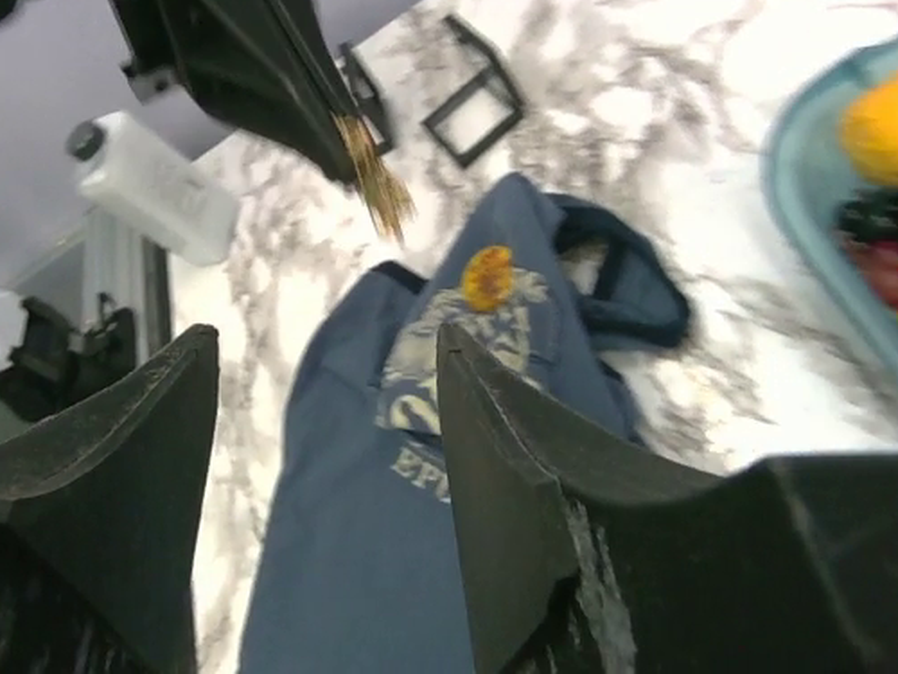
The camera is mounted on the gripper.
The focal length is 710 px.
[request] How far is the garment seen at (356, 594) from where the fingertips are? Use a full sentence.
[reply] The separation between the fingertips and the garment seen at (356, 594) measures 14.9 in.
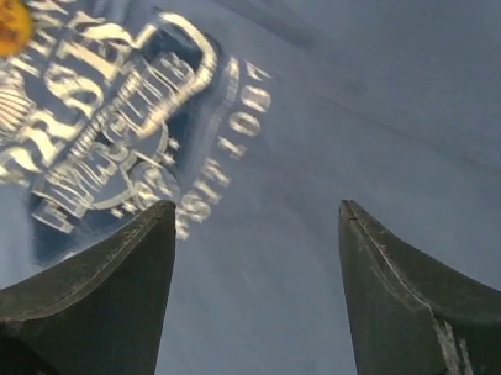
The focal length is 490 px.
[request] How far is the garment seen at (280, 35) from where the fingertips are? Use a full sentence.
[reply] The separation between the fingertips and the garment seen at (280, 35) measures 5.7 in.
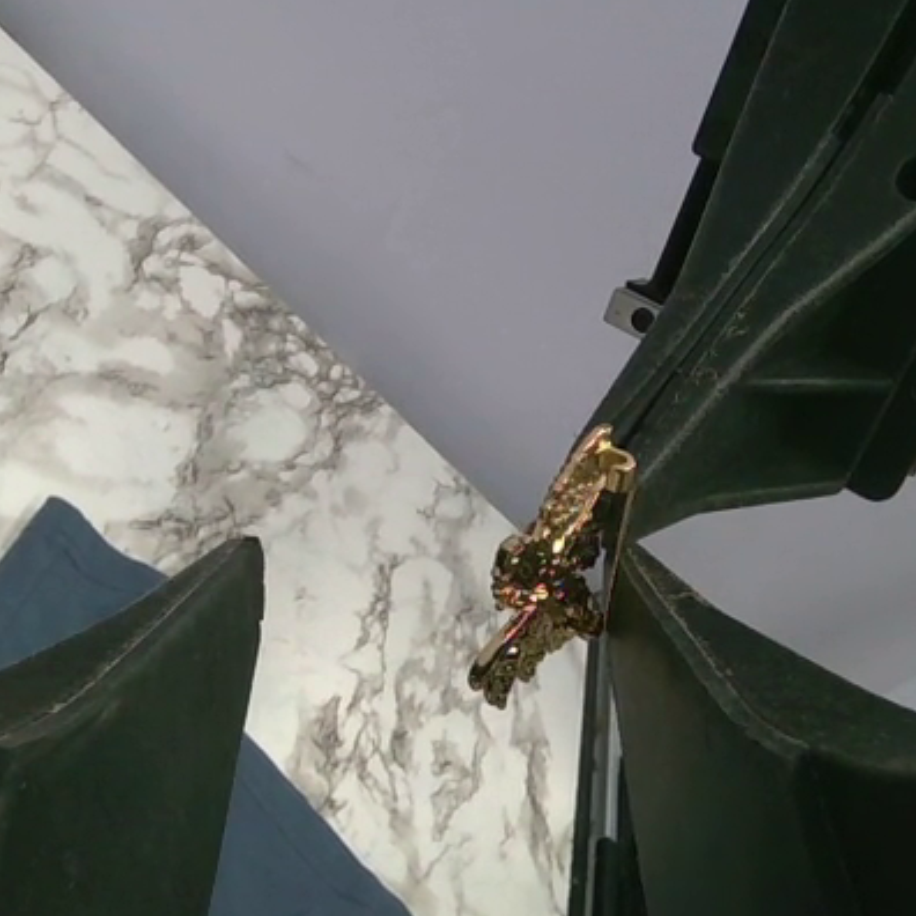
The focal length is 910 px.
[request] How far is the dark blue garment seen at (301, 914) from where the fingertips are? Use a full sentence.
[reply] The separation between the fingertips and the dark blue garment seen at (301, 914) measures 13.8 in.
